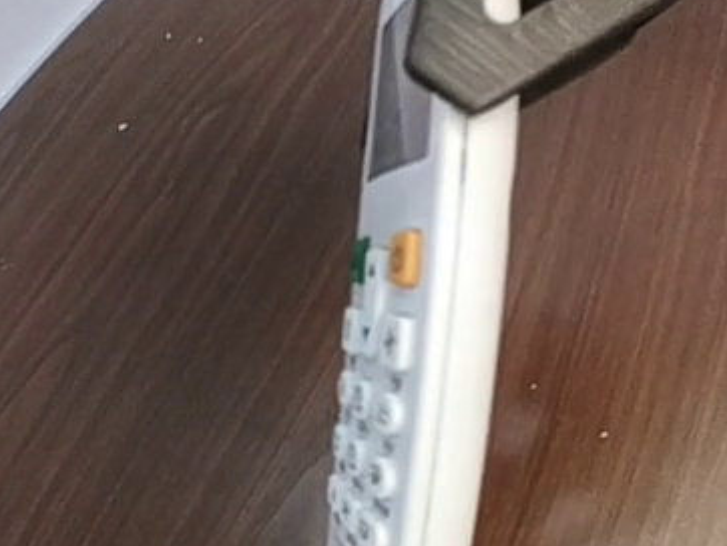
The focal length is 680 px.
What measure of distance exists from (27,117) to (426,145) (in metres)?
0.53

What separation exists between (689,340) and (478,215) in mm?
265

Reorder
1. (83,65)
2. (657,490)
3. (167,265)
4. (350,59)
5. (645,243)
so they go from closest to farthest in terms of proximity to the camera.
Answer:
(657,490), (645,243), (167,265), (350,59), (83,65)

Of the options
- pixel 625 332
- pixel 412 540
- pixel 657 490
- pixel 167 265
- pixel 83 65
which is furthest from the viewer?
pixel 83 65

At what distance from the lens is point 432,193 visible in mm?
106

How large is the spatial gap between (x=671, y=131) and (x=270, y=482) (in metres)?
0.32

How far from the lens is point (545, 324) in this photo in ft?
1.11

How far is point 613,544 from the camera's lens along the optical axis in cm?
27.1

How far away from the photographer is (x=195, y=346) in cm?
36.7

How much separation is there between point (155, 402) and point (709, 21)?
1.565ft

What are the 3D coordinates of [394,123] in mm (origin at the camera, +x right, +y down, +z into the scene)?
(6, -28, 124)

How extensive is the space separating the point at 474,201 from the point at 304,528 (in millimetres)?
240

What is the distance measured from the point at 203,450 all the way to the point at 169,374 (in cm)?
5.2

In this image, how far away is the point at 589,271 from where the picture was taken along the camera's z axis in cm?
35.2

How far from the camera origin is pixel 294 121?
0.46m

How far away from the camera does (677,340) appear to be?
0.32 m

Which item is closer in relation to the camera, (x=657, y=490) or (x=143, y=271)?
(x=657, y=490)

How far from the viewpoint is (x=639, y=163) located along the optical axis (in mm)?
387

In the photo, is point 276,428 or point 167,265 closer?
point 276,428

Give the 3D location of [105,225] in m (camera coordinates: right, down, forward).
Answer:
(-0.173, -0.033, 0.432)

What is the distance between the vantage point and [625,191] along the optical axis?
378 mm

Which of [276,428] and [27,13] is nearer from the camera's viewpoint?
[276,428]

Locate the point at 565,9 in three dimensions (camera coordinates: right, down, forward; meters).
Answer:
(0.033, -0.043, 0.101)
